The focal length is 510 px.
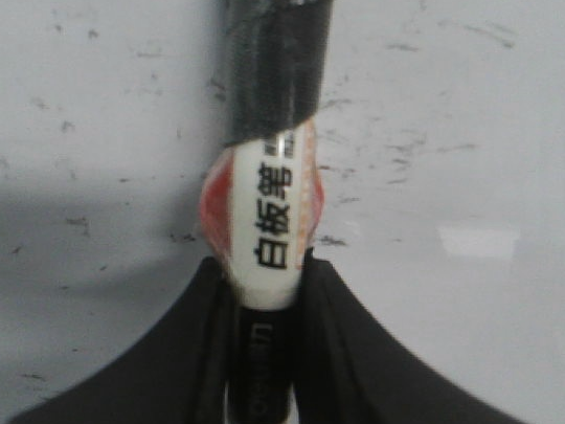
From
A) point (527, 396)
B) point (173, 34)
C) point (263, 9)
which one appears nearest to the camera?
point (263, 9)

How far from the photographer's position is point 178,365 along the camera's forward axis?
0.237 ft

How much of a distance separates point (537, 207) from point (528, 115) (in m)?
0.028

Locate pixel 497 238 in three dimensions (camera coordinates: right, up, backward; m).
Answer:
(0.058, -0.007, -0.141)

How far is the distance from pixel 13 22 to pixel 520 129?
0.116 m

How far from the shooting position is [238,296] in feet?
0.357

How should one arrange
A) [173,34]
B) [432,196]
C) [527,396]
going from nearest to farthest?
[173,34] → [432,196] → [527,396]

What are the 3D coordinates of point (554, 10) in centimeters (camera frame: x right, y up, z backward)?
(5.7, 4.2, -10.7)

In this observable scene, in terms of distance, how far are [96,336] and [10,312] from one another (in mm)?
26

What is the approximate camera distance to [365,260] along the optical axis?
0.477ft

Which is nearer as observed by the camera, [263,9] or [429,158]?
[263,9]

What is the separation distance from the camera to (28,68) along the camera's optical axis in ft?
0.367

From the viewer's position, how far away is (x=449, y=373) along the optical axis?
176 millimetres

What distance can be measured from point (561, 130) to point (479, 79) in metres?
0.025

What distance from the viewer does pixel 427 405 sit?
65 mm

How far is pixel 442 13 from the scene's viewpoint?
107 mm

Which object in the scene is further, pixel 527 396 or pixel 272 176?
pixel 527 396

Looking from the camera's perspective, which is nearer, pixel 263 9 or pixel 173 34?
pixel 263 9

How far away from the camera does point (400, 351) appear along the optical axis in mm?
82

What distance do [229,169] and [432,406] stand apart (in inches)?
2.21

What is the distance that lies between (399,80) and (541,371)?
0.117 meters

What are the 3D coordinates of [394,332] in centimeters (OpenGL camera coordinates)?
(3.4, -3.7, -16.2)

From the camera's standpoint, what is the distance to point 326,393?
0.261 feet
